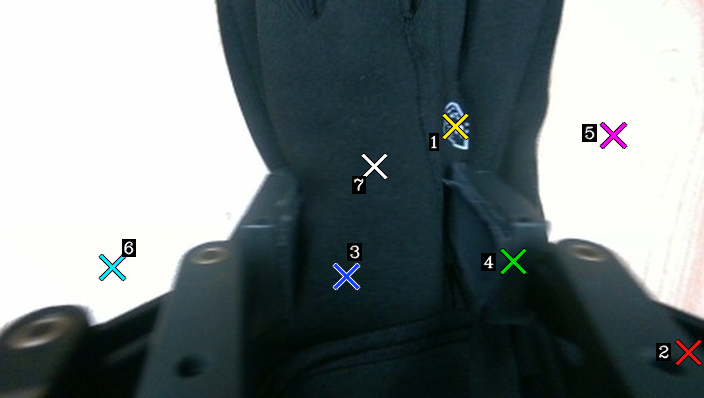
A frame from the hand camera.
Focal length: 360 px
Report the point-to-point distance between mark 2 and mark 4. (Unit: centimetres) 2.9
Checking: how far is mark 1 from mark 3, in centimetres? 5.4
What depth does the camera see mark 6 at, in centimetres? 10.9
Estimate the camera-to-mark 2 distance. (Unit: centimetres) 5.1
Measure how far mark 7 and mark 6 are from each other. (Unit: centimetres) 8.6
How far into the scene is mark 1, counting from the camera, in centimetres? 10.7
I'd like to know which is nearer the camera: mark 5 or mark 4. mark 4
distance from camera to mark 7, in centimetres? 9.8
